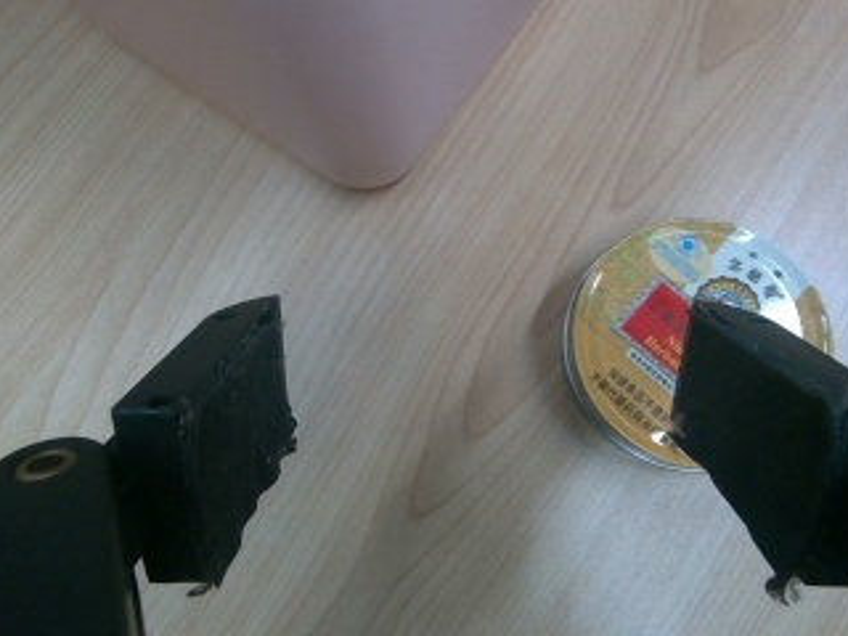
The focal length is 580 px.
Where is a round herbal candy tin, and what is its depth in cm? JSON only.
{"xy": [685, 258], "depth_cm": 16.0}
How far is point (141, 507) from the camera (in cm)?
6.9
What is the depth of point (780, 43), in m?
0.195
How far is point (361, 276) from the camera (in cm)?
19.1
